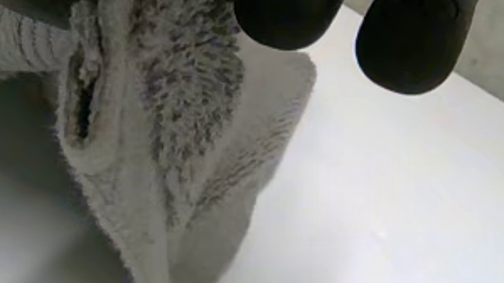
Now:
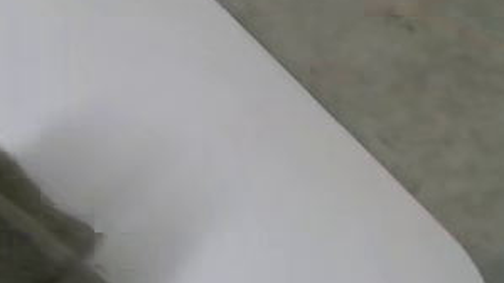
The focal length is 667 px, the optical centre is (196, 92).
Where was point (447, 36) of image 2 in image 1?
out of view
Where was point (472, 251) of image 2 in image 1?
out of view
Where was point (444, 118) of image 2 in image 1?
out of view
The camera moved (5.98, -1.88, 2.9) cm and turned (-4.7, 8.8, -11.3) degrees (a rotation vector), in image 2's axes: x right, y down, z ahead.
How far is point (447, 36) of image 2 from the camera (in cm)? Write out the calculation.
In image 1: out of view, so can't triangulate
Depth ≈ 58.7 cm
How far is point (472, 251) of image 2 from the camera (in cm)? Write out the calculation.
In image 1: out of view, so can't triangulate
Depth ≈ 63.5 cm
